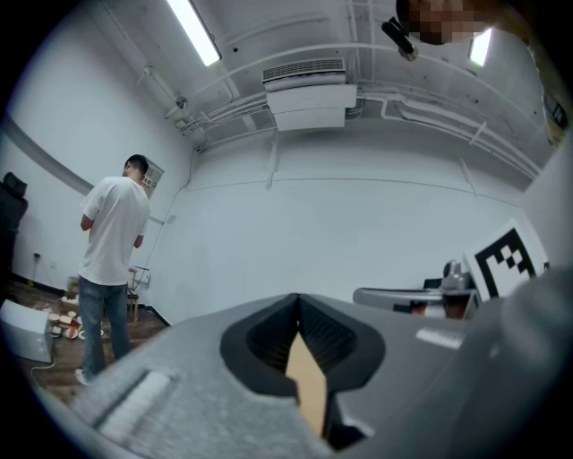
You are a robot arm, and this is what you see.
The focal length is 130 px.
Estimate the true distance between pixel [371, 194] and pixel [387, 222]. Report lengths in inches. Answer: It comes to 12.0 in.
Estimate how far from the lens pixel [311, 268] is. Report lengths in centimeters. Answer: Somewhere near 103.1 cm.
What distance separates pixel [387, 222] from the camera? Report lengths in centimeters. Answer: Its depth is about 101.4 cm.
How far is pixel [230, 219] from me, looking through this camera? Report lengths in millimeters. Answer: It's 1366 mm away.
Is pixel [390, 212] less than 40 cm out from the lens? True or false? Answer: false
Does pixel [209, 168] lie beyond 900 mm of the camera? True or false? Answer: true
